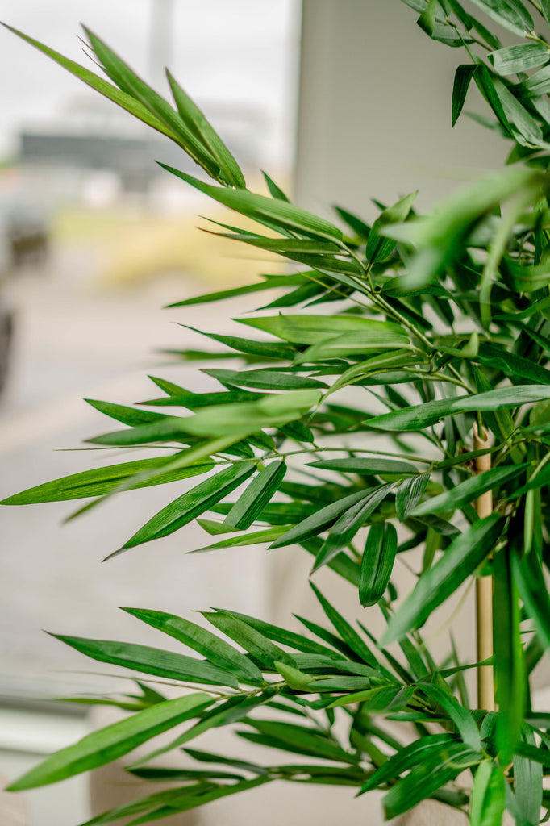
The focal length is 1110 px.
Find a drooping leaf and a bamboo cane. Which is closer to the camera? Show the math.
Drooping leaf: at (508, 657), depth ≈ 67.4 cm
Bamboo cane: at (483, 590), depth ≈ 92.3 cm
Comparison: 67.4 < 92.3
Closer to the camera: drooping leaf
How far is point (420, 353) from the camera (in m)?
0.778
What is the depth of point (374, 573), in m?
0.801
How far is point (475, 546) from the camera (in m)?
0.701
